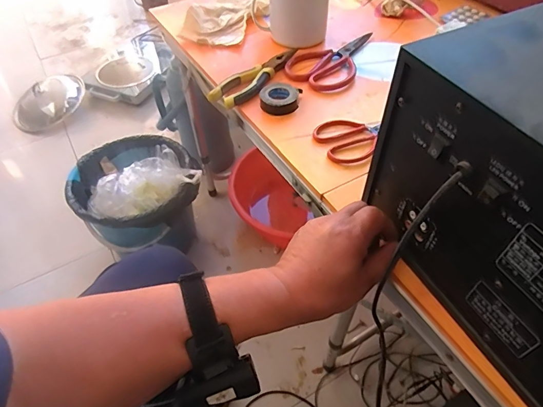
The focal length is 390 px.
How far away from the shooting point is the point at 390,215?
37.1 centimetres

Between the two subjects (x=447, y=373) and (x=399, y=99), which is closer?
(x=399, y=99)

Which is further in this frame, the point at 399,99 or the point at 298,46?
the point at 298,46

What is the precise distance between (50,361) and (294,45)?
57.6 cm

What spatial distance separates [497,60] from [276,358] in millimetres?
738

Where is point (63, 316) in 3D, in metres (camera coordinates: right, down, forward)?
(-0.145, 0.079, 0.271)

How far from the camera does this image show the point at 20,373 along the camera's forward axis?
240 millimetres

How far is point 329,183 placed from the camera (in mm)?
453

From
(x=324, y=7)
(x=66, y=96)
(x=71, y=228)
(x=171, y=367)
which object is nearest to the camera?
(x=171, y=367)

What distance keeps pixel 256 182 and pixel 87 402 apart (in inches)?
36.64

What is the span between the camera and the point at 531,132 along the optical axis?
0.22 metres

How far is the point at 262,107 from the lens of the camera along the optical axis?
55.2 centimetres

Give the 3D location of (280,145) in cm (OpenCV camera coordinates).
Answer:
(1.2, -7.4, 50.0)

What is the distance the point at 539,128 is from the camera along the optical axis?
0.22m

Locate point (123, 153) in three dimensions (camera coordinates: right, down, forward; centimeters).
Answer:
(-38.0, -12.9, 99.9)

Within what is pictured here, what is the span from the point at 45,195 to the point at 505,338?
4.620 feet

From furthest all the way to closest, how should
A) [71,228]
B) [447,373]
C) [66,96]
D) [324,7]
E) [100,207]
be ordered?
[66,96]
[71,228]
[100,207]
[447,373]
[324,7]

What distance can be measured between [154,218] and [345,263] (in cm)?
60.8

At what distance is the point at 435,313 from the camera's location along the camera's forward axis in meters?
0.35

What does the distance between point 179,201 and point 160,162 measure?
12.6cm

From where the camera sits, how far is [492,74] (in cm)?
25.5

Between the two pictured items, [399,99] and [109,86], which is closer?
[399,99]

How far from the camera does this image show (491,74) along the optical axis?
0.26 meters
